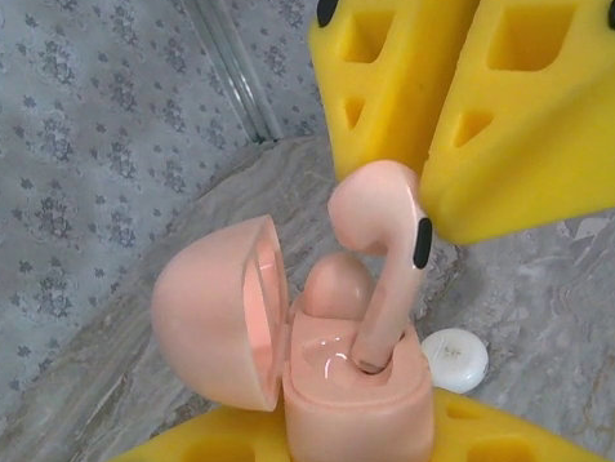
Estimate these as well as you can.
* **camera range gap the point at 459,336 over the point at 179,434:** 0.27 meters.
* **estimated depth of the point at 546,174:** 0.07 meters.
* **camera proximity the point at 322,448 vs the point at 582,336:** The point at 322,448.
* **foreground pick, the point at 166,210 vs the point at 322,451:** The point at 322,451.
* **measured distance the point at 459,336 to the point at 322,451:** 0.31 meters.
